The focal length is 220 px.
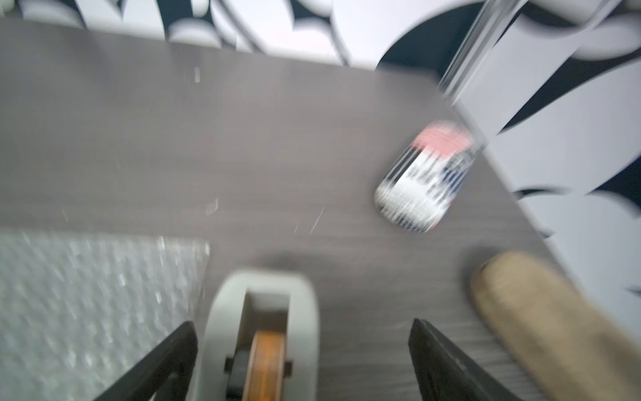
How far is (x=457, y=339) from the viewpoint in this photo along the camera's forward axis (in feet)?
0.506

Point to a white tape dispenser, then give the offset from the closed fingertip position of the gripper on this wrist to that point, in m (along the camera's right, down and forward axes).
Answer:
(222, 312), offset (-0.040, -0.004, 0.007)

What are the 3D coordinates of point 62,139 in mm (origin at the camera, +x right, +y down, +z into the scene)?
(-226, -54, 205)

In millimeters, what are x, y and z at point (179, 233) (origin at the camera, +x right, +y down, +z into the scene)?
(-97, 22, 169)

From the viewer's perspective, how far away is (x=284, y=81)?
326 millimetres

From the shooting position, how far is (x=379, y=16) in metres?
0.371

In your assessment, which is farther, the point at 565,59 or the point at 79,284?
the point at 565,59

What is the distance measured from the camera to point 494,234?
8.41 inches

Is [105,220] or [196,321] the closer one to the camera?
[196,321]

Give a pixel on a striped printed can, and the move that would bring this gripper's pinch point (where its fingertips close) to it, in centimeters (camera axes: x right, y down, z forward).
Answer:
(423, 180), offset (9.4, -6.7, 9.0)

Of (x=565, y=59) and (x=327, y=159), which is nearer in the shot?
(x=327, y=159)

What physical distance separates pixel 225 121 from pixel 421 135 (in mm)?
208

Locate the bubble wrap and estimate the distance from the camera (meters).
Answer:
(86,295), 0.139 meters

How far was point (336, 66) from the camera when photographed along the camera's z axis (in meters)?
0.382

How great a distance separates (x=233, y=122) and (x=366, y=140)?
15.4 cm

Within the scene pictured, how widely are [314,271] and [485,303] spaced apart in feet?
0.396

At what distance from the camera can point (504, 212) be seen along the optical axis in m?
0.239

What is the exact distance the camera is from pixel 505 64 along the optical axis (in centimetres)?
33.6

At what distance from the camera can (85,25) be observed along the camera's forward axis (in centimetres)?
34.8

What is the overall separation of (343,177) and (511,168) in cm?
26.6
